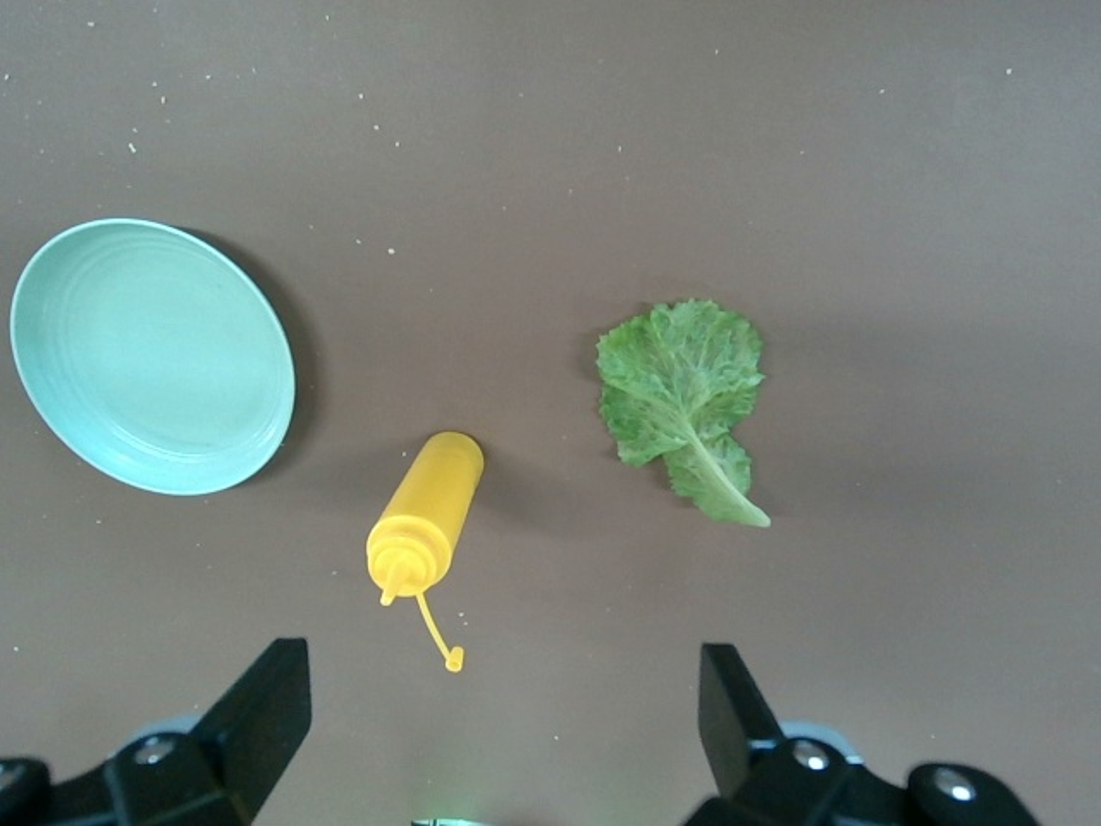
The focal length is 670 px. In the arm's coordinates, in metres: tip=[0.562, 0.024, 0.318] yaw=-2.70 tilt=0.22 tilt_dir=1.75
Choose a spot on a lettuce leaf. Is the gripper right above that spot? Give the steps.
Lettuce leaf: at (682, 377)
Where the gripper would land: (560, 352)
Offset right in the picture ≈ 0.083 m
Offset up in the picture ≈ -0.012 m
Picture right, in the arm's axes = (cos(yaw), sin(yaw)) = (cos(-2.70), sin(-2.70)) = (-0.904, -0.427)
Picture up, in the arm's axes = (-sin(yaw), cos(yaw)) = (0.427, -0.904)
Move = offset right × picture right + offset up × picture up = 0.083 × (-0.904, -0.427) + (-0.012) × (0.427, -0.904) = (-0.080, -0.025) m
Target = tip + move = (0.562, 0.024) + (-0.080, -0.025) = (0.482, -0.001) m
Distance to move = √((-0.080)² + (-0.025)²) = 0.084 m
Lined up (within 0.02 m)? 0.084 ≥ 0.02, so no
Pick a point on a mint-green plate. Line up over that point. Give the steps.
Mint-green plate: at (155, 362)
Where the gripper would land: (560, 352)
Offset right in the picture ≈ -0.295 m
Offset up in the picture ≈ -0.006 m
Picture right, in the arm's axes = (cos(yaw), sin(yaw)) = (cos(-2.70), sin(-2.70)) = (-0.904, -0.427)
Picture up, in the arm's axes = (-sin(yaw), cos(yaw)) = (0.427, -0.904)
Move = offset right × picture right + offset up × picture up = -0.295 × (-0.904, -0.427) + (-0.006) × (0.427, -0.904) = (0.264, 0.131) m
Target = tip + move = (0.562, 0.024) + (0.264, 0.131) = (0.826, 0.155) m
Distance to move = √(0.264² + 0.131²) = 0.295 m
Lined up before the move (within 0.02 m)? 0.295 ≥ 0.02, so no
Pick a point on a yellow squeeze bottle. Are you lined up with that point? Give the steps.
Yellow squeeze bottle: at (415, 537)
Where the gripper would land: (560, 352)
Offset right in the picture ≈ -0.073 m
Offset up in the picture ≈ -0.068 m
Picture right, in the arm's axes = (cos(yaw), sin(yaw)) = (cos(-2.70), sin(-2.70)) = (-0.904, -0.427)
Picture up, in the arm's axes = (-sin(yaw), cos(yaw)) = (0.427, -0.904)
Move = offset right × picture right + offset up × picture up = -0.073 × (-0.904, -0.427) + (-0.068) × (0.427, -0.904) = (0.037, 0.093) m
Target = tip + move = (0.562, 0.024) + (0.037, 0.093) = (0.599, 0.117) m
Distance to move = √(0.037² + 0.093²) = 0.100 m
Lined up (within 0.02 m)? 0.100 ≥ 0.02, so no
